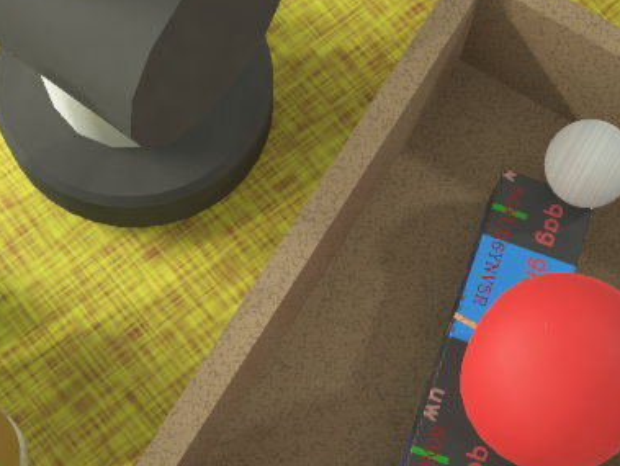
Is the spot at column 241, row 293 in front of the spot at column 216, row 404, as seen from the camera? No.
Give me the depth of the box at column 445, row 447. 0.465 metres.
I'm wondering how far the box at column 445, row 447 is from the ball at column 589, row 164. 0.137 metres.
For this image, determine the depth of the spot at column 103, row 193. 0.505 metres.
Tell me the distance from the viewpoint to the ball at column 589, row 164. 0.474 metres.
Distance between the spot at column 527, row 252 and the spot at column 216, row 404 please 0.160 metres.
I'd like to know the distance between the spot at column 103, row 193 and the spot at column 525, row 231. 0.193 metres.
